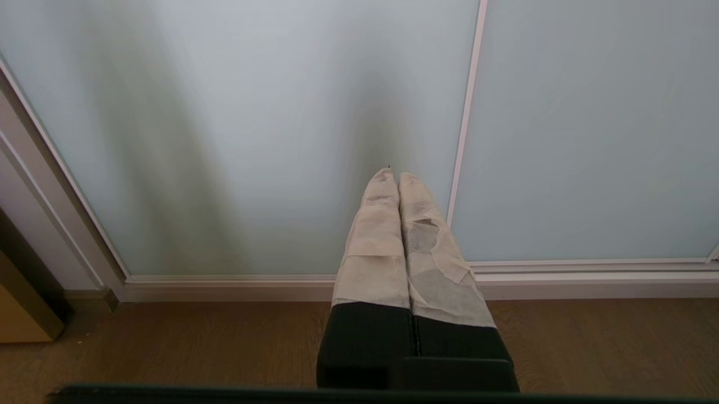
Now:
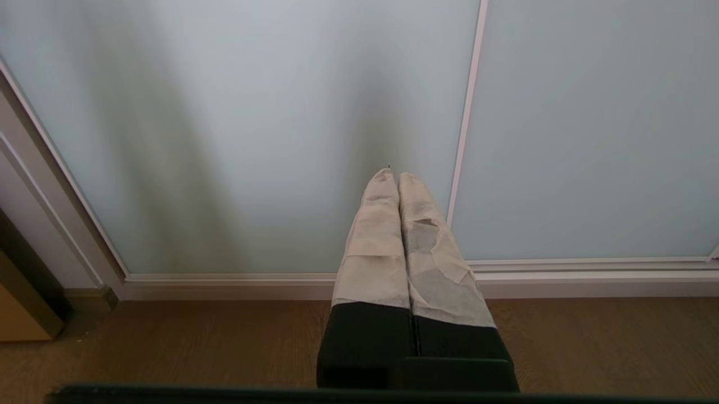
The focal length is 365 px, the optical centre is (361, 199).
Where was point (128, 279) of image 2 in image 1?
[128, 281]
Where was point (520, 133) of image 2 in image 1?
[520, 134]
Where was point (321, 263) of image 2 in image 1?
[321, 264]
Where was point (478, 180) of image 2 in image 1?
[478, 181]
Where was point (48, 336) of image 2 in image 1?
[49, 338]
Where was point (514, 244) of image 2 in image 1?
[514, 245]
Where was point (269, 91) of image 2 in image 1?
[269, 93]
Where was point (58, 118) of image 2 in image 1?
[59, 120]
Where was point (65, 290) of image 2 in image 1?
[66, 292]
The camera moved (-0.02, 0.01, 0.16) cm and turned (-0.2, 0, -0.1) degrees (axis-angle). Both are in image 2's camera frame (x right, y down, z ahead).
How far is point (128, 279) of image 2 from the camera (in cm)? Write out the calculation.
Match in image 1: (128, 281)
Lens distortion: small
Corrected for the turn = (128, 281) rotated by (0.2, 0, 0.1) degrees = (128, 279)
Disparity in x = 128 − 128 = 0 px, too small to triangulate
Estimated depth ≈ 93.7 cm
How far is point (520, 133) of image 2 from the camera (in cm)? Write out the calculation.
Match in image 1: (520, 134)
Lens distortion: small
Corrected for the turn = (520, 134) rotated by (0.2, 0, 0.1) degrees = (520, 133)
Disparity in x = 520 − 520 = 0 px, too small to triangulate
Estimated depth ≈ 70.1 cm
